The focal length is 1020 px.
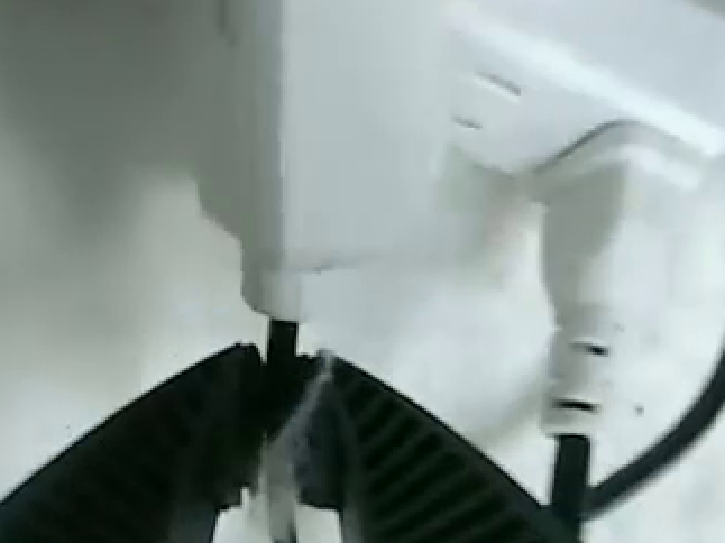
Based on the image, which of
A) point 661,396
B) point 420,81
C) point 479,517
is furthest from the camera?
point 661,396

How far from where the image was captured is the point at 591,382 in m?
0.15

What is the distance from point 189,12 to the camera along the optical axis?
0.483 feet

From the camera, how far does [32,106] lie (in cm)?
14.1

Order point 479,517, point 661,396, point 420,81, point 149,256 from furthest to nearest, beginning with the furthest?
point 661,396 > point 149,256 > point 420,81 > point 479,517

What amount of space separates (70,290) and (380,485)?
60 mm

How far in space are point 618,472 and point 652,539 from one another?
0.52 inches

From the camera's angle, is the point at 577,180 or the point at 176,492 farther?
the point at 577,180

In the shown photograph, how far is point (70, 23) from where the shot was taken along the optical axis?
142mm

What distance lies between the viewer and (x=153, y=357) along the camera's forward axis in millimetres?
149

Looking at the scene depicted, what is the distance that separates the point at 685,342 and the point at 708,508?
0.03 m

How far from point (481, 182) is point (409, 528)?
0.07 meters

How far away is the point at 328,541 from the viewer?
6.25 inches

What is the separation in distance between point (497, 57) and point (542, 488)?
71 millimetres

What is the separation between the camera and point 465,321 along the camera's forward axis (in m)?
0.16

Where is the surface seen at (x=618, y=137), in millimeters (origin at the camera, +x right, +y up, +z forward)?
(38, 20, 154)

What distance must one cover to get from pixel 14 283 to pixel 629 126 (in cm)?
9.2

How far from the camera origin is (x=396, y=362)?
161 mm

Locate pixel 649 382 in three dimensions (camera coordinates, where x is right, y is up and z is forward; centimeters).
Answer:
(4.8, -1.8, 17.3)

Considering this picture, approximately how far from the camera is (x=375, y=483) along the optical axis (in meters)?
0.11

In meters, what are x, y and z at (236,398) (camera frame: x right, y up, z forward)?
(-0.015, -0.015, 0.124)

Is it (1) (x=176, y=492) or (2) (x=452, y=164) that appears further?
(2) (x=452, y=164)

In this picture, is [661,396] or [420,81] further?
[661,396]
